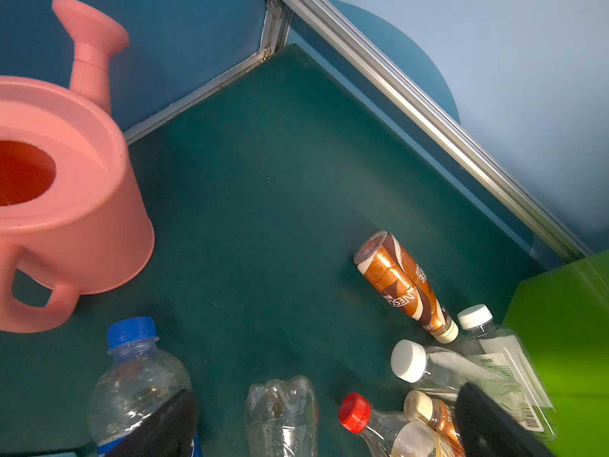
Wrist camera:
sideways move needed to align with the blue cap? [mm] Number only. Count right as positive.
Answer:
-141
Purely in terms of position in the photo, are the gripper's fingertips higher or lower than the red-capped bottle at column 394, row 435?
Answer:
higher
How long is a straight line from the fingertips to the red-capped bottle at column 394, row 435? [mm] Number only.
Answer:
195
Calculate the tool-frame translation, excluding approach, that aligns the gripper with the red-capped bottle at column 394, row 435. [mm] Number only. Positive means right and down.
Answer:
69, 164
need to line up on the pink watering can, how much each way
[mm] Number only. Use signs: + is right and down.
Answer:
-139, -41
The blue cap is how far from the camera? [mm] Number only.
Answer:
192
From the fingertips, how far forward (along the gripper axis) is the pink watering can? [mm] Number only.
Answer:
68
